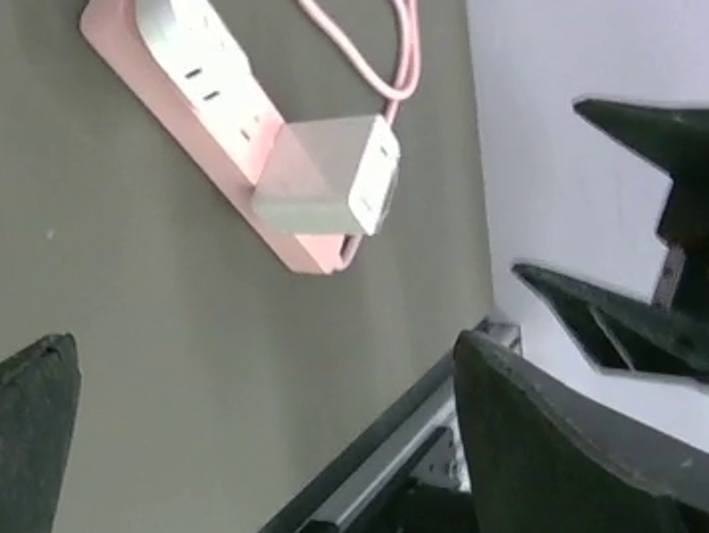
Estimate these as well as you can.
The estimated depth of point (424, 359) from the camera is twenty-five inches.
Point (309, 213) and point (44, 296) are five inches apart.
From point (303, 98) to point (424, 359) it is ten inches.
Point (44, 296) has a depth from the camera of twelve inches.
